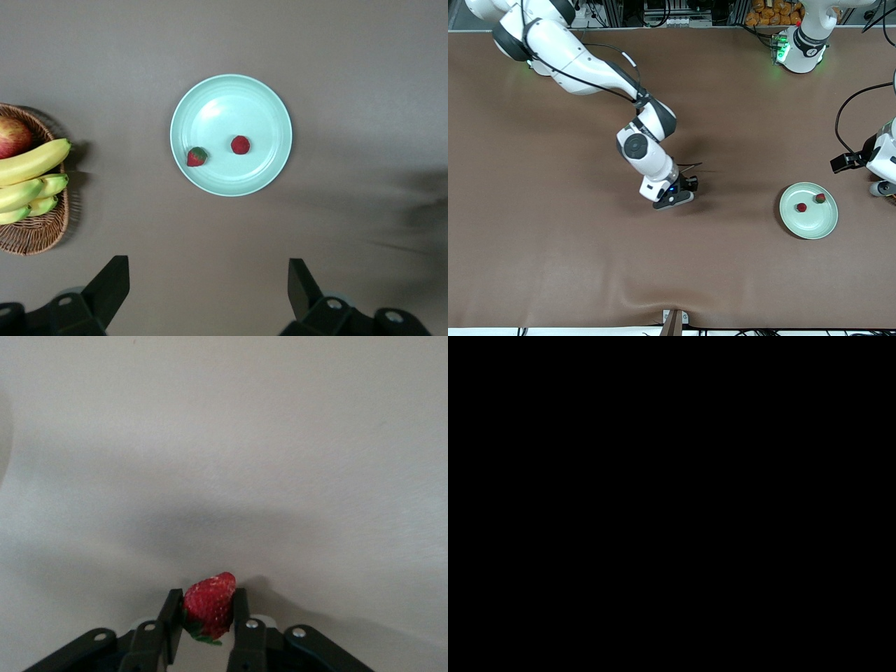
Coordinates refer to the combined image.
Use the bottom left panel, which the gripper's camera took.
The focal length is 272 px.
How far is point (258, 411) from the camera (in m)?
0.184
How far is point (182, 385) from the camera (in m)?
0.207
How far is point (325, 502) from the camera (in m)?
0.165
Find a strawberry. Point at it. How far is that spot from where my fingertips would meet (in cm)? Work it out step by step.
Where the fingertips would meet: pixel (207, 603), depth ≈ 16.4 cm
Strawberry: pixel (209, 607), depth ≈ 14.0 cm
Ahead = object depth - fingertip depth = 14.0 - 16.4 = -2.4 cm
Right of the fingertips ≈ 0.2 cm
Down from the fingertips ≈ -0.7 cm
Distance = sqrt(ahead^2 + right^2 + down^2) = sqrt((-2.4)^2 + 0.2^2 + (-0.7)^2) = 2.5 cm
